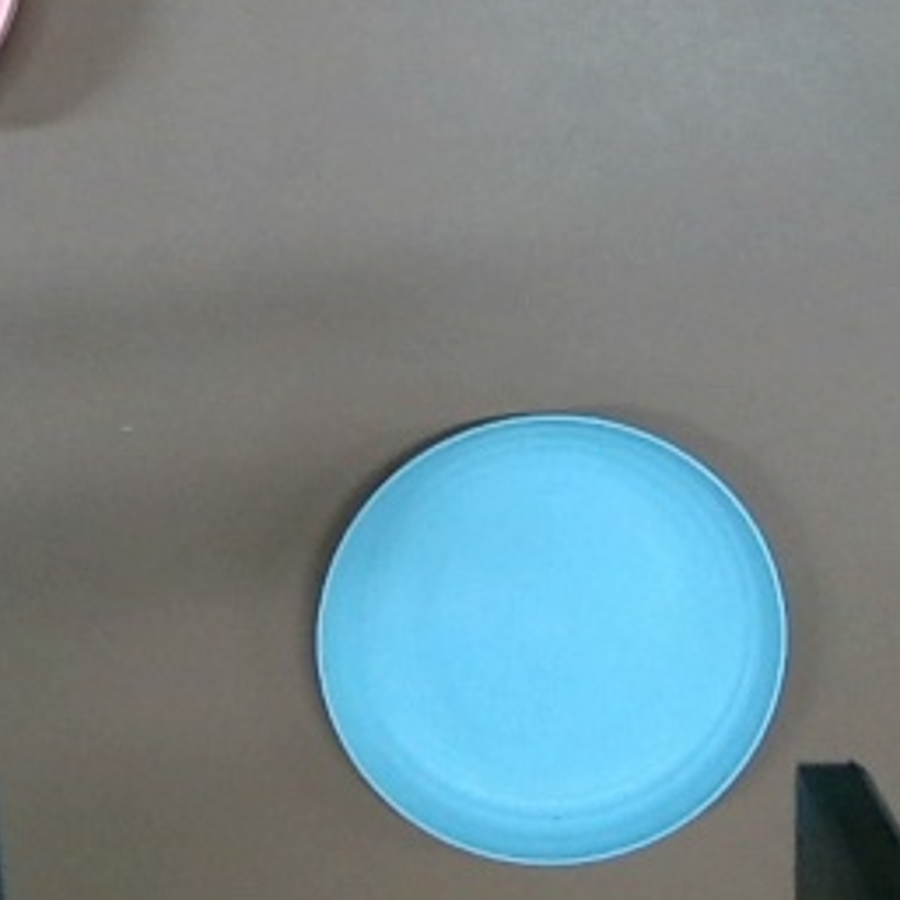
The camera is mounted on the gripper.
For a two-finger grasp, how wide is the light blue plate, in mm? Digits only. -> 205
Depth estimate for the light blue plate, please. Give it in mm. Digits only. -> 596
